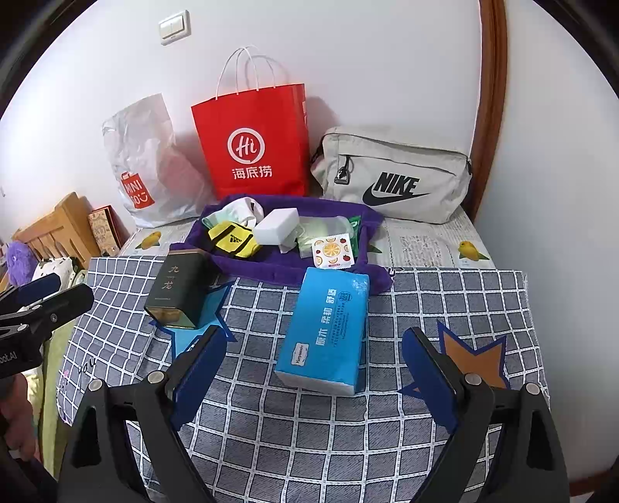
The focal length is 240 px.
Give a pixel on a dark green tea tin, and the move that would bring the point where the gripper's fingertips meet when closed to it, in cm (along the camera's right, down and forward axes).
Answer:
(180, 288), offset (-19.9, 0.1, 18.2)

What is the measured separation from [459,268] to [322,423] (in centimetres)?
33.1

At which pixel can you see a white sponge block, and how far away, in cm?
(277, 224), 38.4 cm

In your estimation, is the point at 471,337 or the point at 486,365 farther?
the point at 471,337

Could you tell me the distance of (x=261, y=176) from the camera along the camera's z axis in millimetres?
500

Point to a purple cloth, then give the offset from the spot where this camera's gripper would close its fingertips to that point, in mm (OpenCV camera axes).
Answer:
[271,267], offset (-68, -30, 235)

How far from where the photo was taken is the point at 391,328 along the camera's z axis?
1.043ft

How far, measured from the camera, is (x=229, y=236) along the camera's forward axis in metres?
0.43

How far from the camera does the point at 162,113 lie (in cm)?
36.1

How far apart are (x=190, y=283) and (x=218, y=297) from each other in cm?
6.2

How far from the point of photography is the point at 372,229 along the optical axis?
424 mm

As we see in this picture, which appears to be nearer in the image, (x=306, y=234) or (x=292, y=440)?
(x=292, y=440)

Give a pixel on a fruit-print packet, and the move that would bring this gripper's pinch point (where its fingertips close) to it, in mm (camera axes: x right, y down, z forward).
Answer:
[333, 252], offset (30, -55, 260)

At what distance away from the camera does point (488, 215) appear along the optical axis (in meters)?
0.56

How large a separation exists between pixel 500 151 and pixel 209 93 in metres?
0.78

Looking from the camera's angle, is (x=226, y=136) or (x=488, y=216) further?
(x=488, y=216)

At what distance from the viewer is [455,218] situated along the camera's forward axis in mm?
501

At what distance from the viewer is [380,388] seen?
0.26 meters

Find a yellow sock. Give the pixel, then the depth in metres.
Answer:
(232,240), 0.424 metres

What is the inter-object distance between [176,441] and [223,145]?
0.53 metres

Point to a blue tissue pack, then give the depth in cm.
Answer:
(329, 329), 26.2 cm

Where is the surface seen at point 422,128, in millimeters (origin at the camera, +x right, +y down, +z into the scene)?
(287, -357, 511)

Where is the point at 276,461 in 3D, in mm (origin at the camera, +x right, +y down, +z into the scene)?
(-44, 229, 202)
